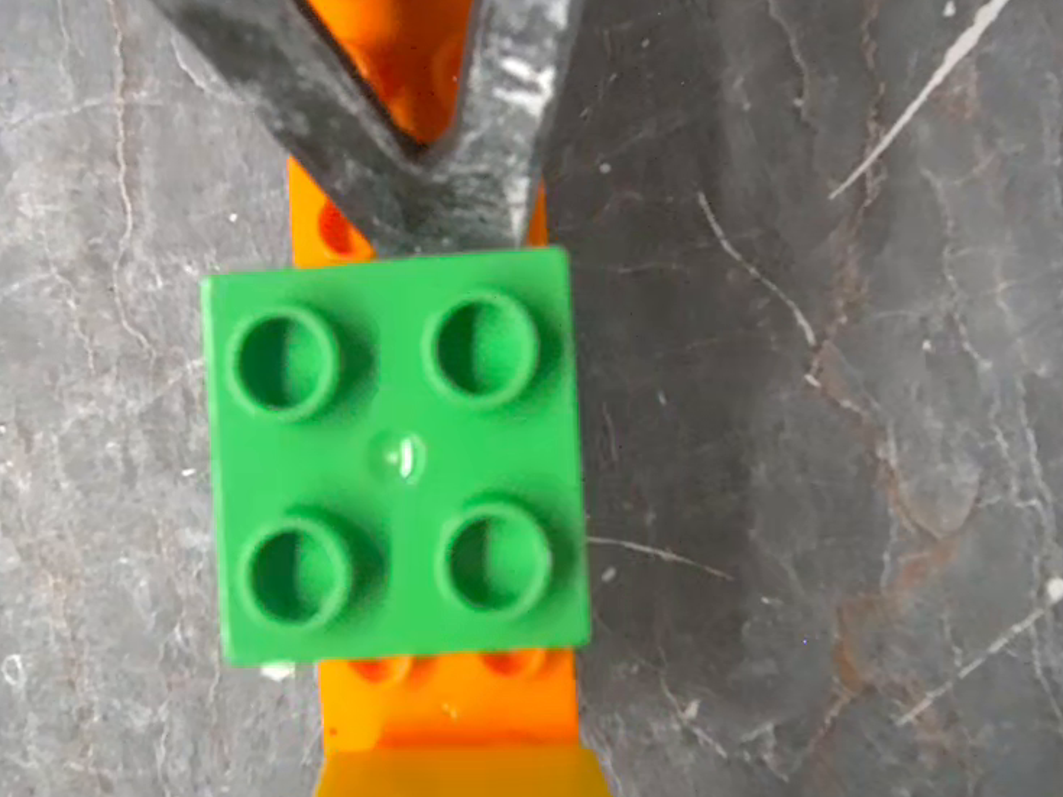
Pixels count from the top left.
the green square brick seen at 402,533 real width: 3.1 centimetres
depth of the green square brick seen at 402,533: 8.2 centimetres
